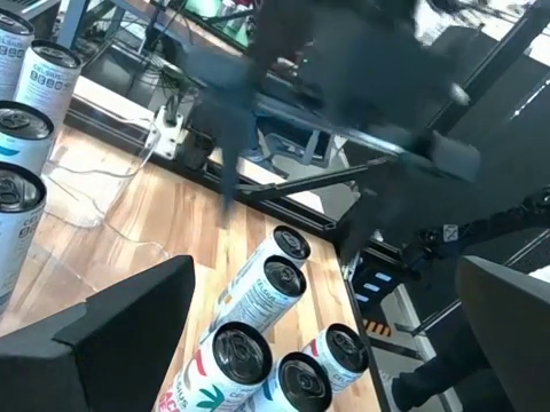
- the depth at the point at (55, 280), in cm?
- 42.4 centimeters
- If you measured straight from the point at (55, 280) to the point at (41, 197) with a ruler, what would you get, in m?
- 0.169 meters
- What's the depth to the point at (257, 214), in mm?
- 752 millimeters
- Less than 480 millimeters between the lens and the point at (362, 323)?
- No
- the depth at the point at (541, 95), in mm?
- 2263 millimeters
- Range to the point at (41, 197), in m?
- 0.296 meters
